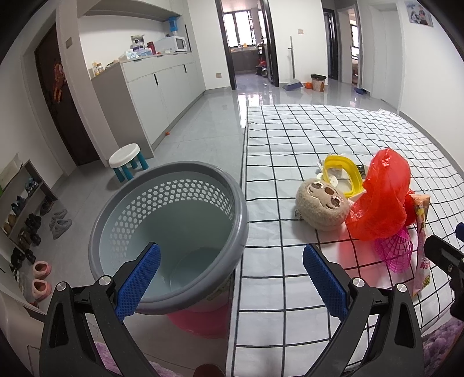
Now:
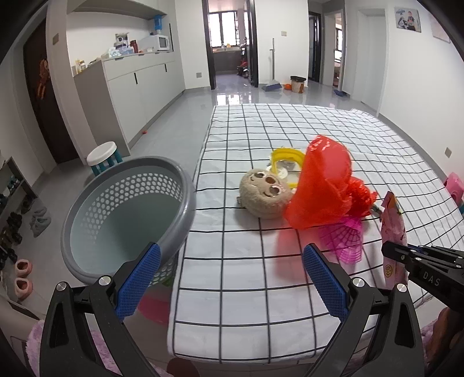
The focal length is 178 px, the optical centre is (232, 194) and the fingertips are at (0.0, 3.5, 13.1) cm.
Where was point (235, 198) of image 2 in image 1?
[290, 209]
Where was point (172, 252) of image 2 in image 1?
[228, 270]
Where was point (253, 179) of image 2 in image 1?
[312, 191]
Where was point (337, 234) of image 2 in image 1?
[386, 244]
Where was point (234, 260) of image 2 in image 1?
[296, 277]
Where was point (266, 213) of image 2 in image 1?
[327, 226]
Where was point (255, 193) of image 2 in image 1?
[318, 206]
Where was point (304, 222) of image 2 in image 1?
[367, 236]
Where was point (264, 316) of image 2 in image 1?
[326, 332]
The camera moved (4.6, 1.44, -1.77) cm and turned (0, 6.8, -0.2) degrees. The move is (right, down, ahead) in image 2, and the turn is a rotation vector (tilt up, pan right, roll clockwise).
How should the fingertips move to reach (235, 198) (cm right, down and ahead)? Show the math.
Match in image 1: (290, 209)
Lens distortion: too large to triangulate
Estimated depth ~ 26.2 cm
Right of the camera = (x - centre x) * depth / focal length = (235 - 232) * 26.2 / 178 = 0.4 cm
Down from the camera = (y - centre y) * depth / focal length = (198 - 194) * 26.2 / 178 = 0.6 cm
From the fingertips = (right, down, depth) - fingertips = (0.4, 0.6, 26.2) - (0.0, 3.5, 13.1) = (0.4, -2.9, 13.1) cm
If I closed now, would that point be between the fingertips? no
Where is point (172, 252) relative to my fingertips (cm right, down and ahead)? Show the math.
Match in image 1: (228, 270)
Lens distortion: too large to triangulate
Estimated depth ~ 19.3 cm
Right of the camera ~ -7.1 cm
Down from the camera ~ 6.8 cm
From the fingertips = (right, down, depth) - fingertips = (-7.1, 6.8, 19.3) - (0.0, 3.5, 13.1) = (-7.1, 3.3, 6.2) cm
If I closed now, would that point be between the fingertips? no
